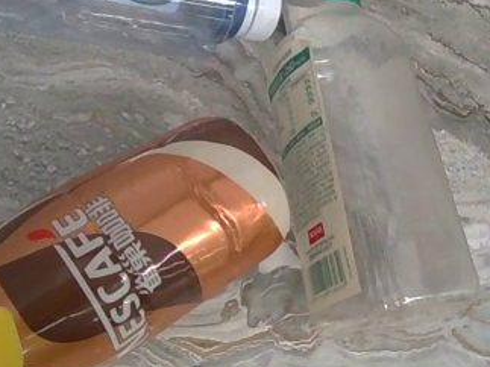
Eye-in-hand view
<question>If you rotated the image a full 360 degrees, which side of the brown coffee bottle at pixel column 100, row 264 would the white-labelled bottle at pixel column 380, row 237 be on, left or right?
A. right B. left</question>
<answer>A</answer>
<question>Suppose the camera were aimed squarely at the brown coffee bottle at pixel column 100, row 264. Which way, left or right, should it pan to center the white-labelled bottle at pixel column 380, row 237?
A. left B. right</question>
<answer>B</answer>
